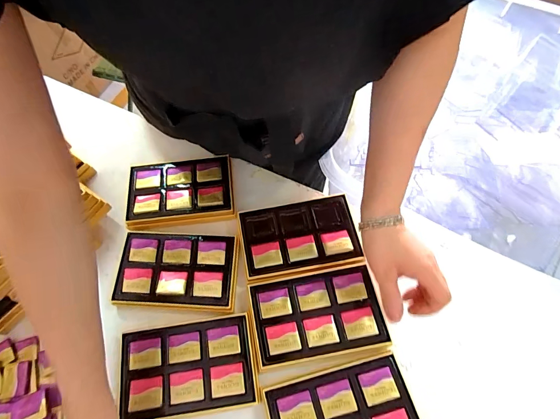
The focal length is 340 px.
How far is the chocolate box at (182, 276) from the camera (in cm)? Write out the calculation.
Endpoints: (118, 266), (236, 275)
Physical span ≈ 16.3 cm
Apparent span = √((236 − 118)² + (275 − 266)²) = 118 px
Depth = focal length × physical span / apparent span = 340 × 16.3 / 118 = 47.0 cm
